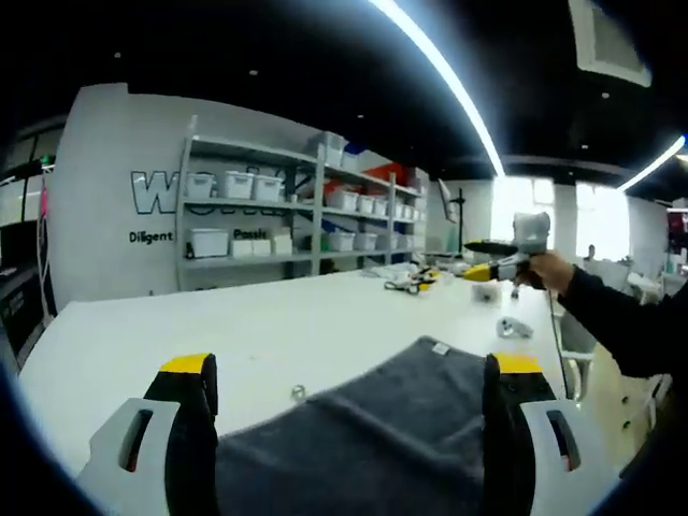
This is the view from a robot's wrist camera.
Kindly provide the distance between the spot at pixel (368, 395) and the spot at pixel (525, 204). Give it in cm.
about 559.3 cm
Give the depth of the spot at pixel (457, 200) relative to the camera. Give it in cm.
about 194.4 cm
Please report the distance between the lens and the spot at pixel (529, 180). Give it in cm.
about 384.6 cm
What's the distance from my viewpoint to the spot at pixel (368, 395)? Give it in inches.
about 13.4 in
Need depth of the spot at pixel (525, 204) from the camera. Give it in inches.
about 155.9 in
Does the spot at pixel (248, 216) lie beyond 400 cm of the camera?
no
